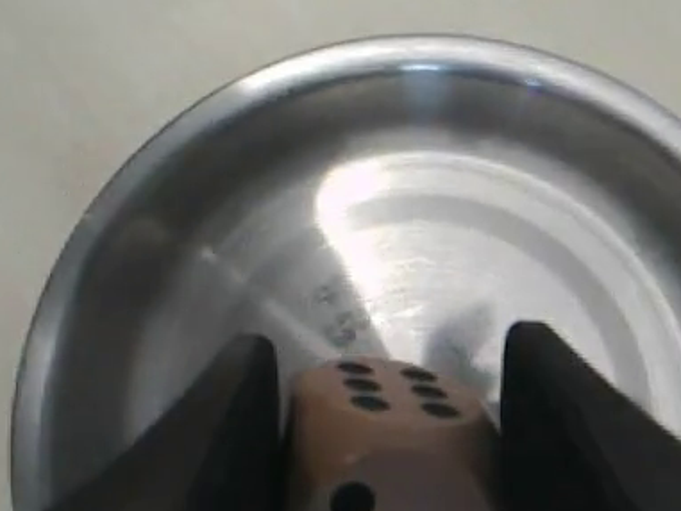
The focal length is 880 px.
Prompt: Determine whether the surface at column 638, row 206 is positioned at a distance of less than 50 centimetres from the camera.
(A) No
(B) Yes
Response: (B)

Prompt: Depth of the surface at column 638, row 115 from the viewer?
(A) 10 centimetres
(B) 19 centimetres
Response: (B)

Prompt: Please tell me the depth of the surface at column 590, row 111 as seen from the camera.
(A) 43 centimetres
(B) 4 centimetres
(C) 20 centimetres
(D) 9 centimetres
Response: (C)

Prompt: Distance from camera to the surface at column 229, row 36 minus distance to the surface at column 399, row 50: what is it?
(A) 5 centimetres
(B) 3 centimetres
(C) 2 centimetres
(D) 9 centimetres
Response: (A)

